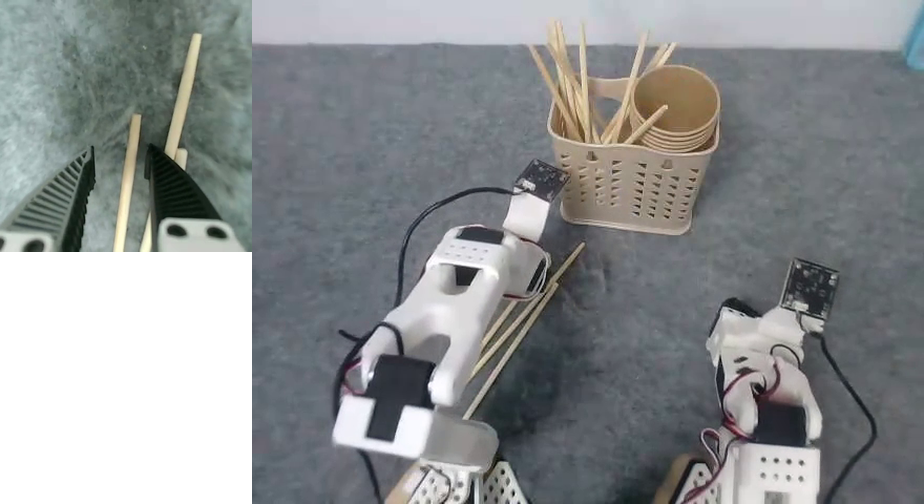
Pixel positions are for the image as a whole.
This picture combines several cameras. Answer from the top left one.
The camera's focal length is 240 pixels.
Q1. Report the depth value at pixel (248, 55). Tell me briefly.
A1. The distance from the camera to pixel (248, 55) is 4.3 in.

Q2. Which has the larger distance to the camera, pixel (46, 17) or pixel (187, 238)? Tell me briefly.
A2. Between pixel (46, 17) and pixel (187, 238), the greater distance from the camera belongs to pixel (46, 17).

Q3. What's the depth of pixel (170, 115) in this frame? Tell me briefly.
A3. The depth of pixel (170, 115) is 4.7 in.

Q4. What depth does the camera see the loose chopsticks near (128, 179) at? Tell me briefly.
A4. The estimated depth of the loose chopsticks near (128, 179) from the camera is 4.9 in.

